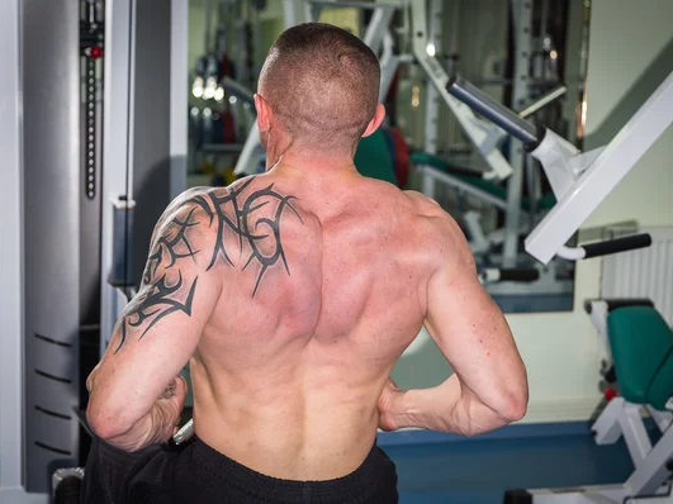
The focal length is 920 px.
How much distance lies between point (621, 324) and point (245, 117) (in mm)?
1941

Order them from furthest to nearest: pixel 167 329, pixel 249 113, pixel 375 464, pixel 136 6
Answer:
pixel 249 113 → pixel 136 6 → pixel 375 464 → pixel 167 329

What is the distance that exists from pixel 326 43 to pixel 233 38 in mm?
3004

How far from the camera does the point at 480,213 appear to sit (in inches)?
186

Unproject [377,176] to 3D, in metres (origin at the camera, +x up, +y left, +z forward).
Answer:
(0.30, -0.16, 3.63)

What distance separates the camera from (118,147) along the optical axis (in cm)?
280

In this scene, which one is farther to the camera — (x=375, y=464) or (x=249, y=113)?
(x=249, y=113)

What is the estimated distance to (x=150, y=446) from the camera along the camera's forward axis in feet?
5.39

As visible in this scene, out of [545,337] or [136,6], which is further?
[545,337]

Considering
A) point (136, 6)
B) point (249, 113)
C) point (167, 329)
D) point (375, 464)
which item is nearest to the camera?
point (167, 329)

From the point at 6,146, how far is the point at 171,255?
5.75ft

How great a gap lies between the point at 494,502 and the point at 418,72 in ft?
8.59

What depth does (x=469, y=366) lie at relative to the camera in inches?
61.7

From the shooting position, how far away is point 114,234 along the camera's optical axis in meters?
2.85

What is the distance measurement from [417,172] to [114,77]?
7.18ft

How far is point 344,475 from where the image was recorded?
5.29 feet

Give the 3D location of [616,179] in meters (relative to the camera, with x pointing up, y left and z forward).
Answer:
(0.19, -0.73, 2.38)

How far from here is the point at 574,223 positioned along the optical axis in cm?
238

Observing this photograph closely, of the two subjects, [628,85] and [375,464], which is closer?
[375,464]

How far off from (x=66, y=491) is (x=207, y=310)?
52.4 inches

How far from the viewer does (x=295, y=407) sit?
1537 mm

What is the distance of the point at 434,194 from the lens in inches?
186

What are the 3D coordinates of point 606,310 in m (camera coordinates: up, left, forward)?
(-0.22, -1.02, 3.46)
